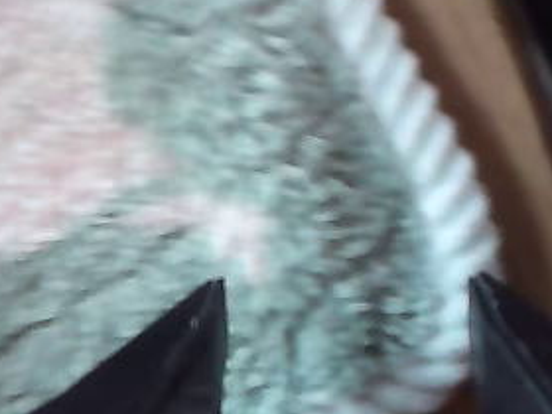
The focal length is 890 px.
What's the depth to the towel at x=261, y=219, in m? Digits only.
0.152
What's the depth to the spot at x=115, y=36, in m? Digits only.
0.162
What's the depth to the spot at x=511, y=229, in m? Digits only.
0.145
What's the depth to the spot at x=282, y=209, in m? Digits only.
0.150
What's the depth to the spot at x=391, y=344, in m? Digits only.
0.144
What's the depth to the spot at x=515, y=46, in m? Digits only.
0.143
